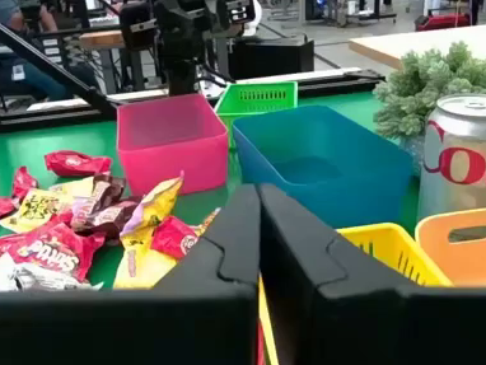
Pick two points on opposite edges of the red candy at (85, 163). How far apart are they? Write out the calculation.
Real size ≈ 8.9 cm
Edge pixels: (46, 163), (111, 163)
Size in the image = 111 − 46 = 65 px
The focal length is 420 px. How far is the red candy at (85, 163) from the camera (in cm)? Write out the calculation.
Distance from the camera = focal length × real size / size in the image = 420 × 8.9 / 65 = 57.5 cm
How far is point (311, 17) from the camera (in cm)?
423.1
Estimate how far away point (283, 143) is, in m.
0.529
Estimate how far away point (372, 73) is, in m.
0.833
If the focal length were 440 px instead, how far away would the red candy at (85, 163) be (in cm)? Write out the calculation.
Distance from the camera = focal length × real size / size in the image = 440 × 8.9 / 65 = 60.2 cm
